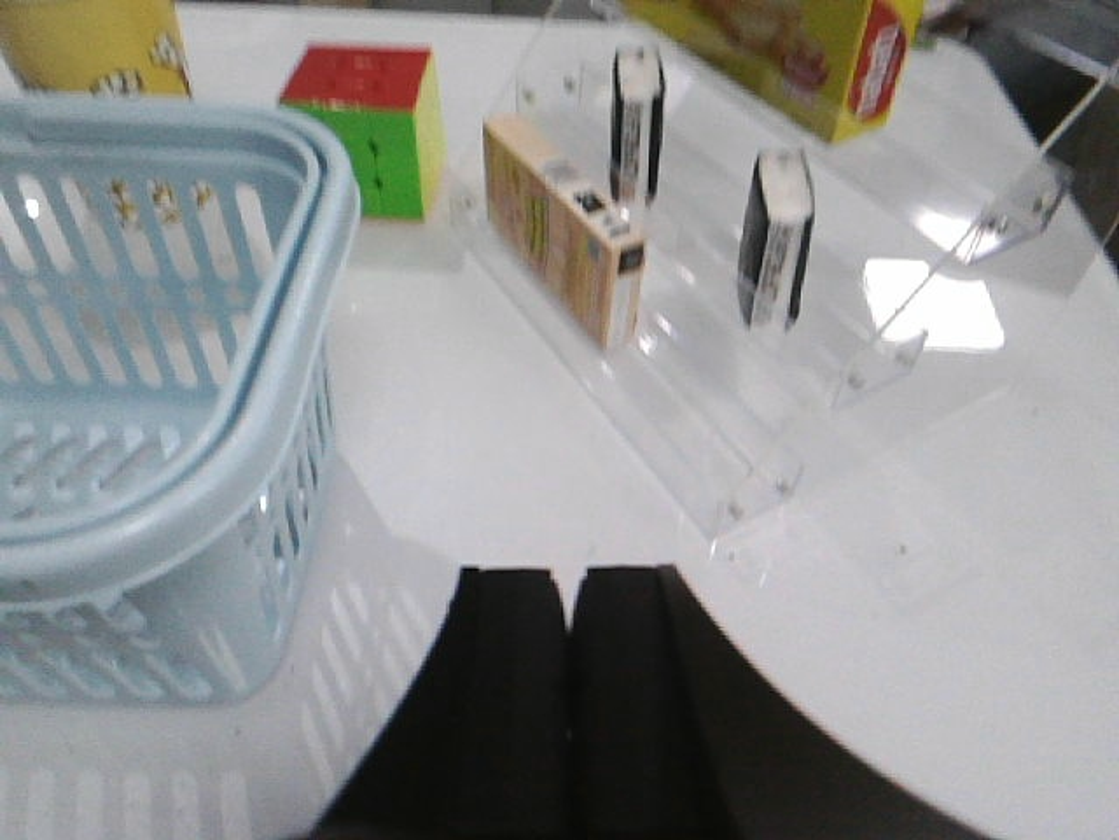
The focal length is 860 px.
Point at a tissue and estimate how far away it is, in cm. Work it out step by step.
Location: (773, 237)
Edge pixels: (763, 324), (788, 149)
Apparent size = sqrt((788 - 763)^2 + (324 - 149)^2) = 177 px
Physical size: about 8.5 cm
Depth = focal length * physical size / apparent size = 860 * 8.5 / 177 = 41.3 cm
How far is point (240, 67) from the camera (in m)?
0.76
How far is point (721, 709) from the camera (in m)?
0.08
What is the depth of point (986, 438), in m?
0.50
